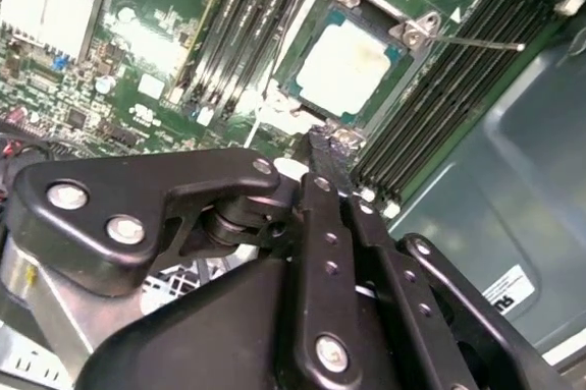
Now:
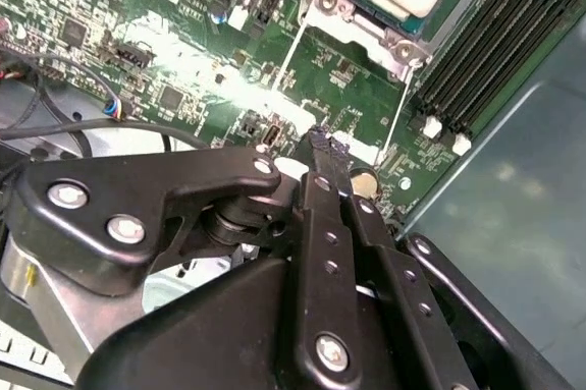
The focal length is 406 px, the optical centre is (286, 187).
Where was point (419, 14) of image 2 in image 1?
[352, 112]
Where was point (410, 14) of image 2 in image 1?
[344, 112]
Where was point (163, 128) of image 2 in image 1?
hidden
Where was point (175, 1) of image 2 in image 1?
[157, 97]
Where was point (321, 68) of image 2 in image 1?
[276, 147]
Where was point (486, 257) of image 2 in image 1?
hidden
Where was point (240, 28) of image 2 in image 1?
[206, 124]
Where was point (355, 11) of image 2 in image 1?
[300, 108]
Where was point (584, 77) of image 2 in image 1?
[480, 167]
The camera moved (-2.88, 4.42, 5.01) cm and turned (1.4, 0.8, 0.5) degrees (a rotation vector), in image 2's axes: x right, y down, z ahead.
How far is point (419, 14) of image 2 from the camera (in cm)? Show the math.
In image 1: (352, 112)
Lens distortion: small
With the camera's turn undone = (352, 112) rotated by (-1.4, -0.8, -0.5) degrees = (345, 122)
Disparity in y = 122 - 14 = 108 px
Pixels from centre = 122 - 187 = -65 px
Depth = (focal length × move down - pixels from centre × move ahead) / disparity = (406 × 4.42 - (-65) × 5.01) / 108 = (1794.52 - (-325.65)) / 108 = 2120.17 / 108 = 19.6 cm
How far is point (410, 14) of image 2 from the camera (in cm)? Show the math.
In image 1: (344, 112)
Lens distortion: small
With the camera's turn undone = (344, 112) rotated by (-1.4, -0.8, -0.5) degrees = (337, 122)
Disparity in y = 122 - 14 = 108 px
Pixels from centre = 122 - 187 = -65 px
Depth = (focal length × move down - pixels from centre × move ahead) / disparity = (406 × 4.42 - (-65) × 5.01) / 108 = (1794.52 - (-325.65)) / 108 = 2120.17 / 108 = 19.6 cm
